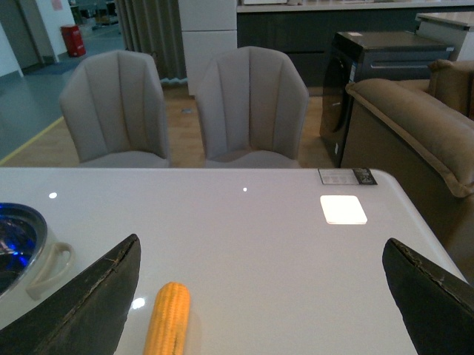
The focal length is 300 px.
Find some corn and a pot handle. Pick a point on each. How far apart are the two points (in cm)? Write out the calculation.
Corn: at (168, 319), depth ≈ 37.7 cm
Pot handle: at (52, 267), depth ≈ 37.8 cm
Offset in the image plane ≈ 16.5 cm
Depth offset = 37.8 - 37.7 = 0.1 cm
Total distance = √(offset in the image plane² + depth offset²) = √(16.5² + 0.1²) = 16.5 cm
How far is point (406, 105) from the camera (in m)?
1.247
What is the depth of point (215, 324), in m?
0.426
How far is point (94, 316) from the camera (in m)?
0.073
